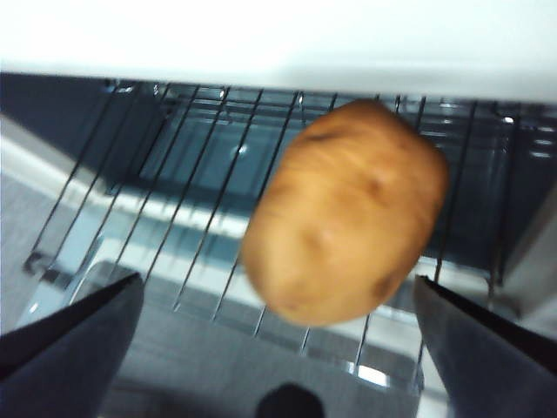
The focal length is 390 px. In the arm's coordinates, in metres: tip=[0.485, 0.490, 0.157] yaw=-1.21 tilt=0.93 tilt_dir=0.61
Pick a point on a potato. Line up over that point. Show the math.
Potato: pixel (345, 212)
Going straight down, the gripper lands at: (285, 283)
Error right in the picture ≈ 0.026 m
Error up in the picture ≈ 0.014 m
Picture right, in the arm's axes = (cos(yaw), sin(yaw)) = (cos(-1.21), sin(-1.21)) = (0.353, -0.936)
Picture up, in the arm's axes = (-sin(yaw), cos(yaw)) = (0.936, 0.353)
Move = error right × picture right + error up × picture up = 0.026 × (0.353, -0.936) + 0.014 × (0.936, 0.353) = (0.022, -0.019) m
New position = tip + move = (0.485, 0.490) + (0.022, -0.019) = (0.507, 0.471) m
Length of the move = √(0.022² + (-0.019)²) = 0.029 m
Already lined up (within 0.02 m)? 0.029 ≥ 0.02, so no
